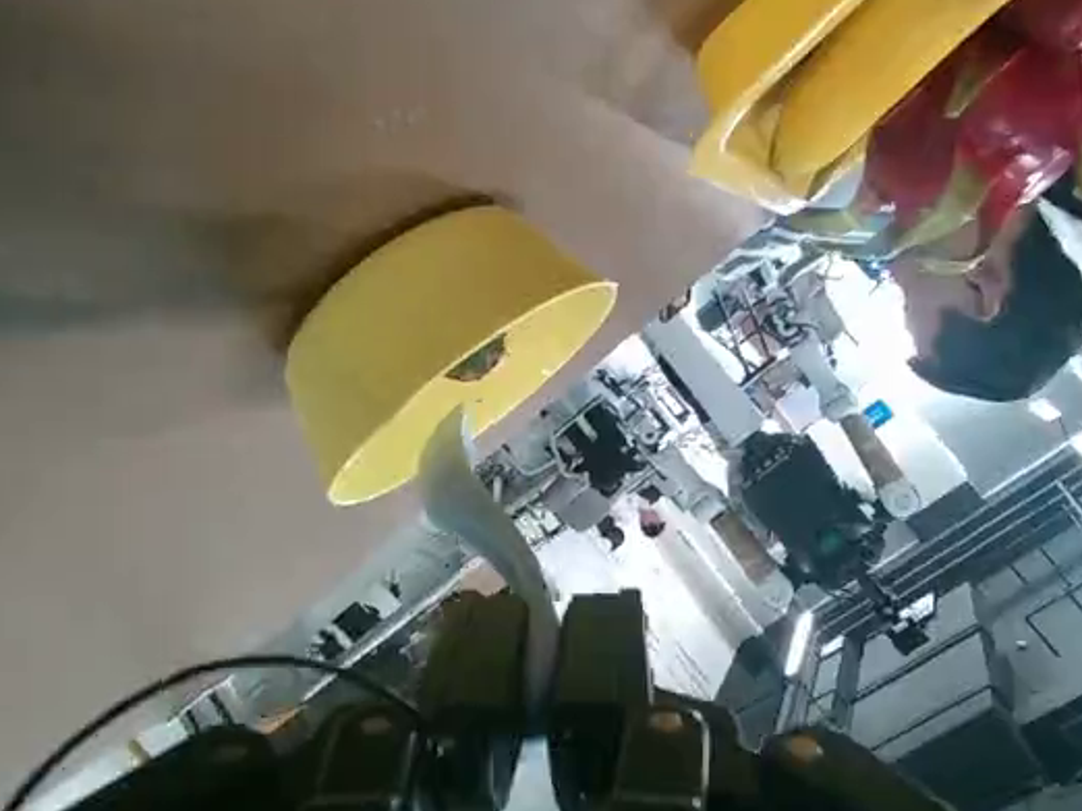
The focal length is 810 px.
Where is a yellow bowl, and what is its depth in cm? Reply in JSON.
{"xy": [374, 374], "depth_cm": 22.2}
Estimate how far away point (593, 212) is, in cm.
34.4
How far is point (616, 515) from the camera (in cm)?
714.7
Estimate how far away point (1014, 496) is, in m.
6.597
